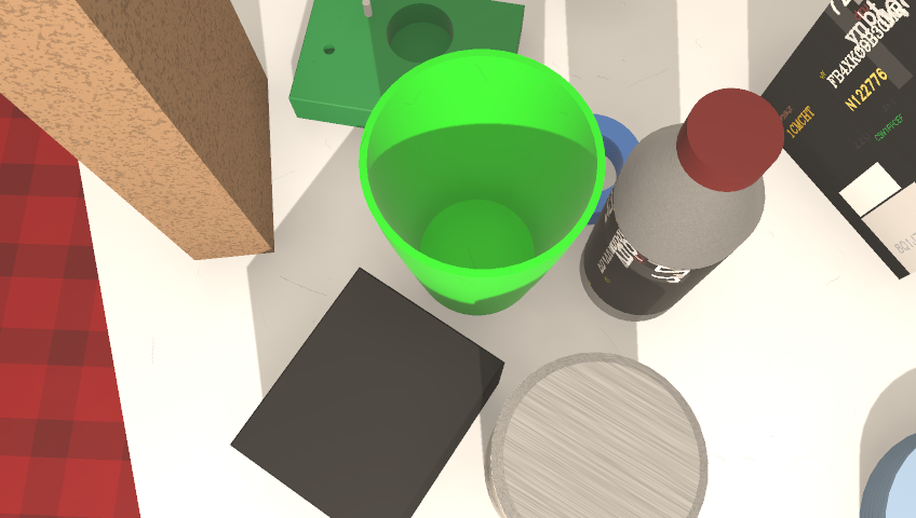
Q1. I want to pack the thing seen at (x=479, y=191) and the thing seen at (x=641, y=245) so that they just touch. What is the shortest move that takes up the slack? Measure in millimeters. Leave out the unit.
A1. 8

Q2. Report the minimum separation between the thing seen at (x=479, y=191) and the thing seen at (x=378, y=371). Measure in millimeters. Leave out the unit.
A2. 9

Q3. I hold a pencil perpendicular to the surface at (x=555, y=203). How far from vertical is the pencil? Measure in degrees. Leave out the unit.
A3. 84

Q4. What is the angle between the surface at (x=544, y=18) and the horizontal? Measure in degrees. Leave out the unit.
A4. 0

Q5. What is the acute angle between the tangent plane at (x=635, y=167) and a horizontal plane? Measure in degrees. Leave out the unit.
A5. 67

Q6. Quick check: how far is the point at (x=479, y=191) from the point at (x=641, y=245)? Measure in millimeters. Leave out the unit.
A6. 121

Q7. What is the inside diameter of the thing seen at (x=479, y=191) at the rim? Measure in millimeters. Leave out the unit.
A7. 83

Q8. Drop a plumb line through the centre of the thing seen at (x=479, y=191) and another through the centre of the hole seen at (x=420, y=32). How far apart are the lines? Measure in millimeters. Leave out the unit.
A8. 117

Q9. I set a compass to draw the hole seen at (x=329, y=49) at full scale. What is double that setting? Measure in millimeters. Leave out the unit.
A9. 6

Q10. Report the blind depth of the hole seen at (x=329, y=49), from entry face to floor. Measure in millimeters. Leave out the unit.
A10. 6

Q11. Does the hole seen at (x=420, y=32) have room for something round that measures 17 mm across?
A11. Yes.

